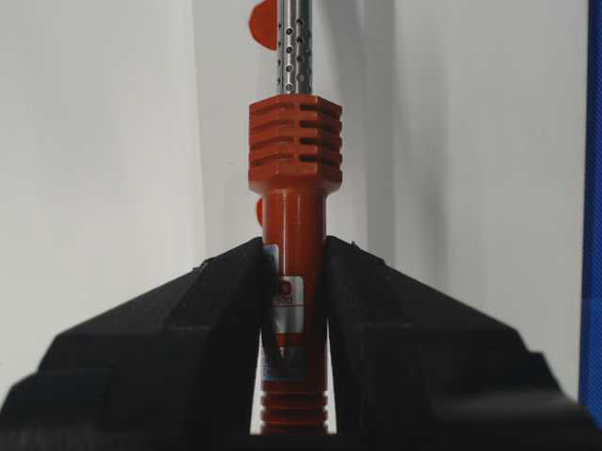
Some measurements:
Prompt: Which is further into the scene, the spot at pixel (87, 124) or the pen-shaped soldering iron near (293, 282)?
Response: The spot at pixel (87, 124) is more distant.

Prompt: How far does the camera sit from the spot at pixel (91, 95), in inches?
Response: I'd say 8.4 in.

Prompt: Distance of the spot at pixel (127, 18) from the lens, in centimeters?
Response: It's about 20.9 cm away.

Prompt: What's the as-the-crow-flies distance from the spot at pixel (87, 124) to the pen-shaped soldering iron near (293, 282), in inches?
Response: 4.3 in or so.

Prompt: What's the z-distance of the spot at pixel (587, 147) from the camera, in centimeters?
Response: 22.6 cm.

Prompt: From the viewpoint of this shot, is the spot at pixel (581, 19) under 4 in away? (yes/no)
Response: no

